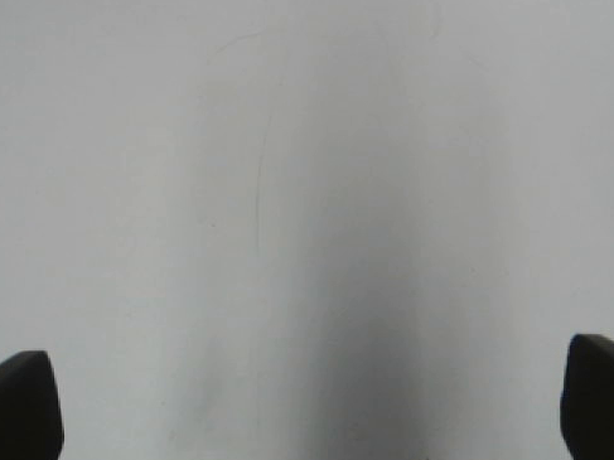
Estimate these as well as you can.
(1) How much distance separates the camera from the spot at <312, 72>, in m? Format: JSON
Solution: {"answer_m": 0.346}
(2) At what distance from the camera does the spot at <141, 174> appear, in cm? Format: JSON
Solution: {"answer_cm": 32.8}
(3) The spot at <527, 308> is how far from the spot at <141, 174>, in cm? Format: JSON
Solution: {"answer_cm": 21.3}
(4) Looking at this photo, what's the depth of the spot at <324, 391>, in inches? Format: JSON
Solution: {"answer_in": 12.1}
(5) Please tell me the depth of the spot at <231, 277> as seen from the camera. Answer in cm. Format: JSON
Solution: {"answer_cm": 31.9}
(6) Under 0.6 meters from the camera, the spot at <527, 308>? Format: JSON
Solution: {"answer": true}
